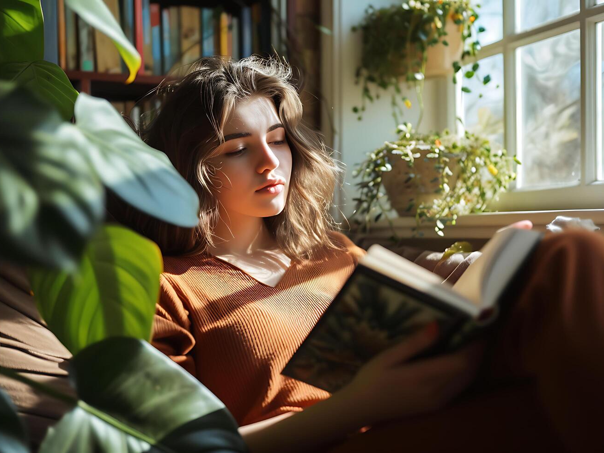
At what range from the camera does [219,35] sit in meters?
2.23

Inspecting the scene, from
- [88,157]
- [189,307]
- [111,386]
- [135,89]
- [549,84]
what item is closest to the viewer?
[88,157]

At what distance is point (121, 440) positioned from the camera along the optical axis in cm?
55

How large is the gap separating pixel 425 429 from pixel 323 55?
1700 millimetres

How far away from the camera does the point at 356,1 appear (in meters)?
2.16

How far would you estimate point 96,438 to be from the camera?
541 millimetres

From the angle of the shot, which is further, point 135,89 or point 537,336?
point 135,89

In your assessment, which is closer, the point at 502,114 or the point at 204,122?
the point at 204,122

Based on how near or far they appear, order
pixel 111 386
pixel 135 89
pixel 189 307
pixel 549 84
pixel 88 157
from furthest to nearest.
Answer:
pixel 135 89 > pixel 549 84 > pixel 189 307 > pixel 111 386 > pixel 88 157

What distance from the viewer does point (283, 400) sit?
3.59 feet

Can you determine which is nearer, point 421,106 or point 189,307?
point 189,307

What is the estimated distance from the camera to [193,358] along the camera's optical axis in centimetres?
118

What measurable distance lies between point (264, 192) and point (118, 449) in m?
0.82

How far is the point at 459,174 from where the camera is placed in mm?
1798

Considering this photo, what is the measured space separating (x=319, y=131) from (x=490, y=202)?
562 mm

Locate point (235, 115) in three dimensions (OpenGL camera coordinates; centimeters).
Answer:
(-14, 23, -133)

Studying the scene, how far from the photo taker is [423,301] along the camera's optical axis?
60cm

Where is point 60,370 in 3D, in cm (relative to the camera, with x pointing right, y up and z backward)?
(-39, -23, -102)

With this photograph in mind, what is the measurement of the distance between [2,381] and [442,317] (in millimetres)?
690

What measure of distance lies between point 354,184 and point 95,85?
3.15 ft

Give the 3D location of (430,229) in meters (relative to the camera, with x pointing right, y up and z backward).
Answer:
(0.37, -0.01, -1.86)

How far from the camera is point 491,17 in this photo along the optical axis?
79.6 inches

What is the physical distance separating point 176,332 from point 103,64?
4.14 feet
